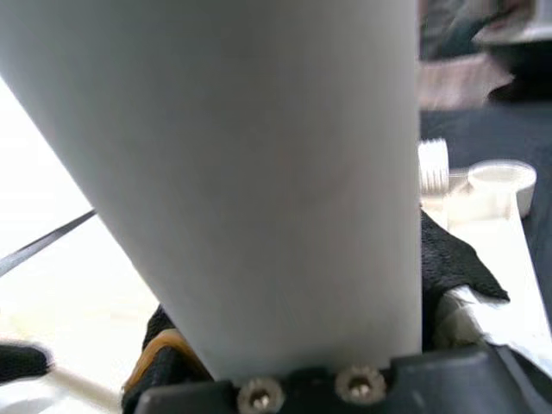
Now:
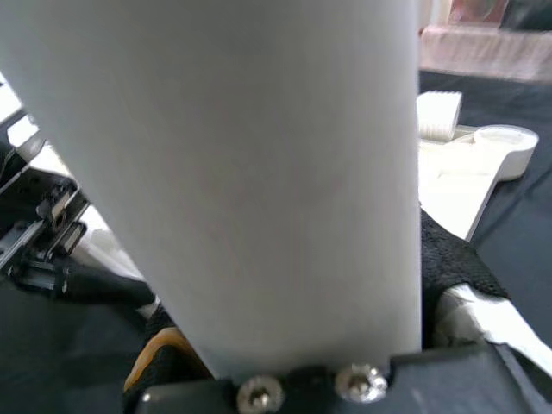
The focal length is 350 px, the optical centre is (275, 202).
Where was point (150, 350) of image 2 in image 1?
on the gripper
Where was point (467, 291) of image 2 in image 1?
moved
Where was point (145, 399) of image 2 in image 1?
on the gripper
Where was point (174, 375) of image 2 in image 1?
on the gripper
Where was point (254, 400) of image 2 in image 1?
on the gripper
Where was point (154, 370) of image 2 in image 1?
on the gripper
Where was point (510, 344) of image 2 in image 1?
on the gripper
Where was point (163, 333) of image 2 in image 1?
on the gripper
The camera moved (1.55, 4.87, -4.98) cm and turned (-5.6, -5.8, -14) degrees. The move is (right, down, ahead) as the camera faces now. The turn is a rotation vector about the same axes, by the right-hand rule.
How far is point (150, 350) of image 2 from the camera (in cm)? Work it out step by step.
In image 1: it moves with the camera, so can't triangulate
Depth ≈ 6.8 cm
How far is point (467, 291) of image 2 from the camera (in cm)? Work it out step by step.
In image 1: it moved, so can't triangulate
Depth ≈ 6.3 cm
